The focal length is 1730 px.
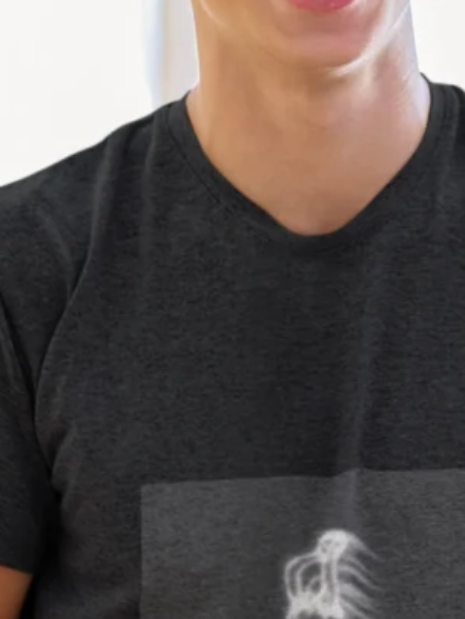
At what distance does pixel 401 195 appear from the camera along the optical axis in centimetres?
114

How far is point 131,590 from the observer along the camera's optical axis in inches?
43.1

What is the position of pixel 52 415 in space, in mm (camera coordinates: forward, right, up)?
(1096, -111, -66)

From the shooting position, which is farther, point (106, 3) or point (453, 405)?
point (106, 3)

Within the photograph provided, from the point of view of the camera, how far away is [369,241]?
1.13 m

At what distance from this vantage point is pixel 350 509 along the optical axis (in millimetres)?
1082

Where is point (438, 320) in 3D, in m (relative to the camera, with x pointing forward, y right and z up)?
(1.12, 0.13, -0.01)

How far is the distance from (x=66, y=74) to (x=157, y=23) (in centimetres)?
70

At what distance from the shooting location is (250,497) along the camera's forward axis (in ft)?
3.58

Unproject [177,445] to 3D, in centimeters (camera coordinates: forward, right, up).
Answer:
(109, -3, -8)

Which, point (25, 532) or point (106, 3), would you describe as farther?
point (106, 3)

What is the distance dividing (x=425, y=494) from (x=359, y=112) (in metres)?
0.26

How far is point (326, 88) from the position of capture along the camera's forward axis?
3.70ft

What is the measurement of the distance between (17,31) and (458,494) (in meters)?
6.78

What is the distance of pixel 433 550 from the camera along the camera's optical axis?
1.09 m

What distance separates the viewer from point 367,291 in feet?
3.67

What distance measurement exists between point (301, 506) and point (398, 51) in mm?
313

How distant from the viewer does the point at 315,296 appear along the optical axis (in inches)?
44.1

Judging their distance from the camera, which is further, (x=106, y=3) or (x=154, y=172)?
(x=106, y=3)

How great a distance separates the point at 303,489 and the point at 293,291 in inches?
5.0

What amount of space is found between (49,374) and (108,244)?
10cm
